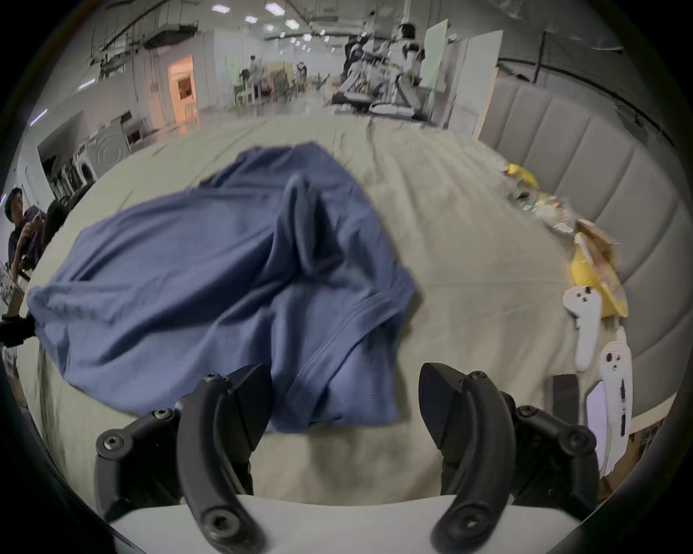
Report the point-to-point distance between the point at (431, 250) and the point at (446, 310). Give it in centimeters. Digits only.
6.9

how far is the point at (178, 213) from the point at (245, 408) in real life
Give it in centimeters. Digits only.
26.7

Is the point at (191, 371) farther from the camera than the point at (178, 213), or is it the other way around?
point at (178, 213)

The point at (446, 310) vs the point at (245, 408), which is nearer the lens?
point at (245, 408)

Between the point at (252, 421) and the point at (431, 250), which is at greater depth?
point at (431, 250)

